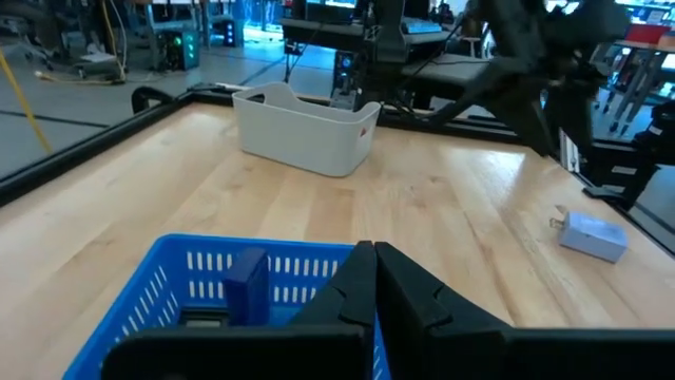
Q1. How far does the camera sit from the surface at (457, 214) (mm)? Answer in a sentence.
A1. The estimated depth of the surface at (457, 214) from the camera is 430 mm.

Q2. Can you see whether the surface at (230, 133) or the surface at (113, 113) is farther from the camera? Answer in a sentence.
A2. For the surface at (230, 133) versus the surface at (113, 113), the deeper object is the surface at (113, 113).

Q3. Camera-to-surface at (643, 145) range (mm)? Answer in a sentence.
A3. The depth of the surface at (643, 145) is 697 mm.

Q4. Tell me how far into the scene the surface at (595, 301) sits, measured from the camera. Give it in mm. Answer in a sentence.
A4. Seen from the camera, the surface at (595, 301) lies at a depth of 319 mm.

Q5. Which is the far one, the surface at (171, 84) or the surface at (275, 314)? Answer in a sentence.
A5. As for the surface at (171, 84) and the surface at (275, 314), the farther away is the surface at (171, 84).

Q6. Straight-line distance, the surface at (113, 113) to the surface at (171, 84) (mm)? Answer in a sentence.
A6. Taking depth into account, the surface at (113, 113) and the surface at (171, 84) are 848 mm apart.

